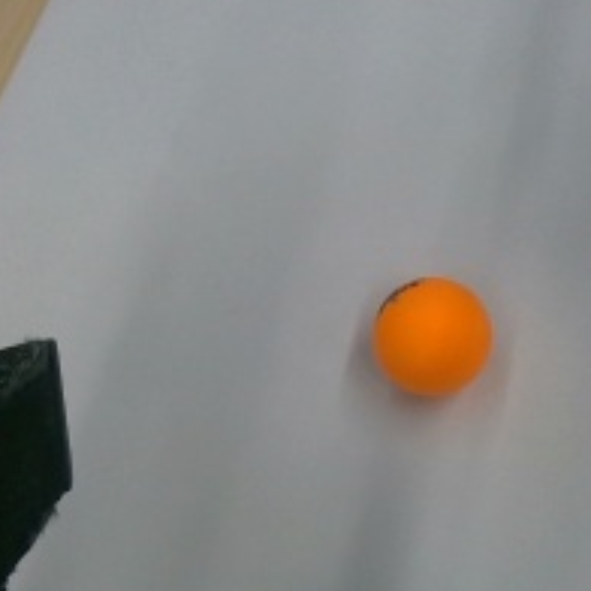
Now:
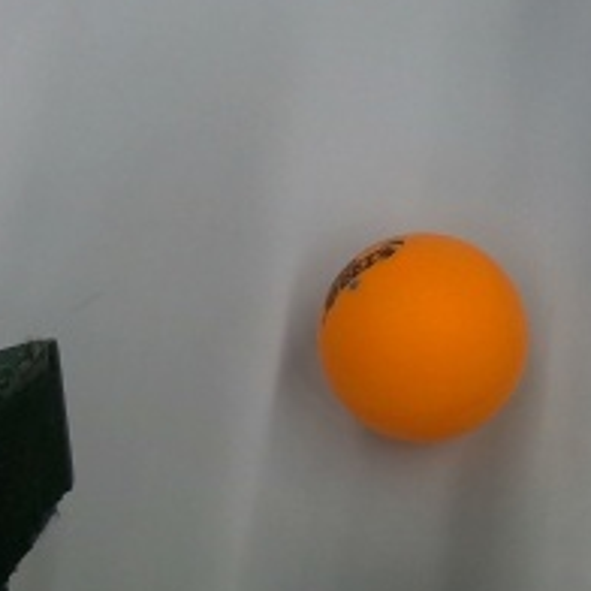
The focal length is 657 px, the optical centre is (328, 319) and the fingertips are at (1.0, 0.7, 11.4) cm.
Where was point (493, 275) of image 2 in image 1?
[473, 305]
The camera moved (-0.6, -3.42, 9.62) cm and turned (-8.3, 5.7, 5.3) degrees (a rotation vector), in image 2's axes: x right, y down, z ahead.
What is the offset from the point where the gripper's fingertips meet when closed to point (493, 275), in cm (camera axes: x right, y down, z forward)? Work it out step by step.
Match in image 1: (473, 305)
Lens distortion: small
With the camera's turn undone = (473, 305) rotated by (8.3, -5.7, -5.3) degrees = (401, 200)
Parallax in x = 401 - 493 = -92 px
Pixels from centre = 401 - 328 = 73 px
Depth = (focal length * move right - pixels from centre * move ahead) / parallax = (657 * (-0.6) - 73 * 9.62) / (-92) = (-394.2 - 702.26) / (-92) = -1096.46 / (-92) = 11.9 cm
Right of the camera = (x - centre x) * depth / focal length = (493 - 328) * 11.9 / 657 = 3.0 cm
Down from the camera = (y - centre y) * depth / focal length = (275 - 319) * 11.9 / 657 = -0.8 cm
From the fingertips = (right, down, depth) - fingertips = (3.0, -0.8, 11.9) - (1.0, 0.7, 11.4) = (2.0, -1.5, 0.5) cm
Would closing now pinch that exact spot? maybe
